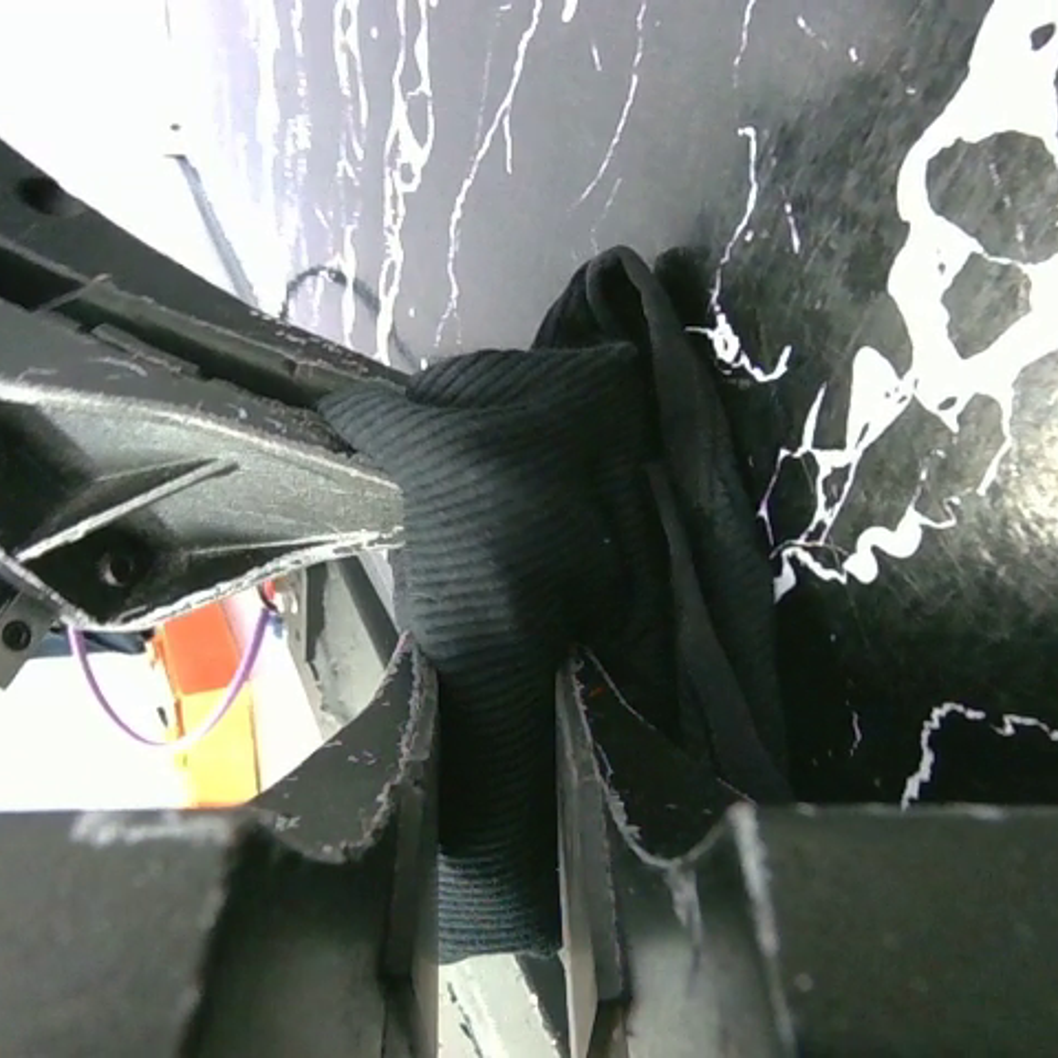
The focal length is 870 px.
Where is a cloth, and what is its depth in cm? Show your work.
Position in the image: (580, 512)
Edges: (417, 637), (766, 561)
Apparent size = √((766 - 417)² + (637 - 561)²) = 357 px
Physical size ≈ 5.1 cm
Depth = focal length × physical size / apparent size = 870 × 5.1 / 357 = 12.4 cm
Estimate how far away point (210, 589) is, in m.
0.156
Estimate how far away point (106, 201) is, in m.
0.596
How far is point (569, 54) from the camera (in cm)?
14.5
